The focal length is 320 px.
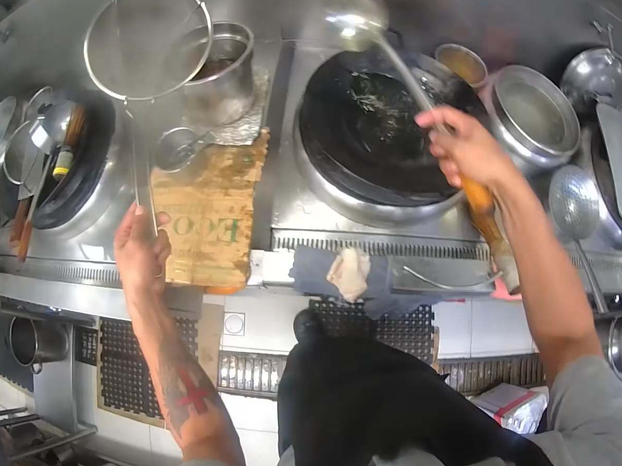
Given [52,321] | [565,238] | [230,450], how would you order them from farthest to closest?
[52,321], [565,238], [230,450]

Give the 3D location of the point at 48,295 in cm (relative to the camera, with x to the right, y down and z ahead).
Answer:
(-93.1, 19.0, 82.3)

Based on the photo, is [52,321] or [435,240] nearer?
[435,240]

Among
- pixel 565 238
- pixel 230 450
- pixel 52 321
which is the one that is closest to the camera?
pixel 230 450

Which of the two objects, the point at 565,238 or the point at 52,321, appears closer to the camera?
the point at 565,238

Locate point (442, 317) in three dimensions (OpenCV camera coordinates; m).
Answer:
(0.626, 0.402, 1.403)

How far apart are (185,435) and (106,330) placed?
151.3 cm

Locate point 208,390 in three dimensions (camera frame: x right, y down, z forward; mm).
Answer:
(-147, 214, 390)

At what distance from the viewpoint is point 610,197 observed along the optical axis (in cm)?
72.1

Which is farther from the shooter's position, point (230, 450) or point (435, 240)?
point (435, 240)

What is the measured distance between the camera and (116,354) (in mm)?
1433

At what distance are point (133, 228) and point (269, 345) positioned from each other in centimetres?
113.8

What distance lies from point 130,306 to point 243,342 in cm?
112.1

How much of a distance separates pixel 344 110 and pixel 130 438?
183.0 cm

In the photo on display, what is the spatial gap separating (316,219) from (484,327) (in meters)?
1.147

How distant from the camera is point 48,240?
76.5 cm

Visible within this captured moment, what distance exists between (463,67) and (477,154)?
0.707 metres

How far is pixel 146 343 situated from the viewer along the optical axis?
362mm

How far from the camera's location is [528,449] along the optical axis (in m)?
0.179

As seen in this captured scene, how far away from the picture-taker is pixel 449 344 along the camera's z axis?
1398 millimetres

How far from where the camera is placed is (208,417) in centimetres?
36.4

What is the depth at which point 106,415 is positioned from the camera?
129.6 centimetres

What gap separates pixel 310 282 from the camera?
68.9 centimetres
